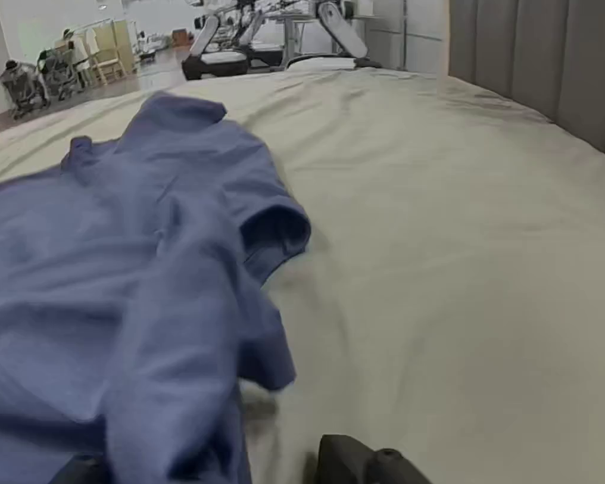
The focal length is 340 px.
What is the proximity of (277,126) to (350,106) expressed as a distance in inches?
6.12

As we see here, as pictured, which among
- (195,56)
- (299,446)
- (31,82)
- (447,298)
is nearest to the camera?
(299,446)

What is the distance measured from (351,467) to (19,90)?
7.443m

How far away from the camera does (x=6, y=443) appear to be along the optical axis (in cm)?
8.0

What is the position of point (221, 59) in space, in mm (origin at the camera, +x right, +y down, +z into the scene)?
(-802, -2072, 3412)

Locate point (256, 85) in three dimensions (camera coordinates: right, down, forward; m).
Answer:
(-0.087, -0.343, 0.693)

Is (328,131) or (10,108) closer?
(328,131)

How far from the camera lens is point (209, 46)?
3595 millimetres

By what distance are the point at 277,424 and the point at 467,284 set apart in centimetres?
12.9

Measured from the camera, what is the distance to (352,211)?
0.235 m

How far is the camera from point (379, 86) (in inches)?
26.74

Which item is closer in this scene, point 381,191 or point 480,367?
point 480,367

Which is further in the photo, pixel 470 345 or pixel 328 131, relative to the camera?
pixel 328 131

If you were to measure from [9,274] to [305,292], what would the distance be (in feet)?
0.576

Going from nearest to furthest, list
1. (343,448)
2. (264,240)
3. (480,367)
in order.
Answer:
(343,448) → (480,367) → (264,240)

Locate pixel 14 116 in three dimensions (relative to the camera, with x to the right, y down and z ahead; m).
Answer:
(-5.447, -2.825, 4.815)

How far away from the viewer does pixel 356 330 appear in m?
0.150

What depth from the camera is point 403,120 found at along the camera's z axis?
1.457ft

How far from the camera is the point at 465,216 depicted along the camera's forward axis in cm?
23.8

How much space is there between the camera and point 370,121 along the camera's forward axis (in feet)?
1.404

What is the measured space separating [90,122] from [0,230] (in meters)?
0.462

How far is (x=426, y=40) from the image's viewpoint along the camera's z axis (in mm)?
2616

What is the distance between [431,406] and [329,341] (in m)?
0.052
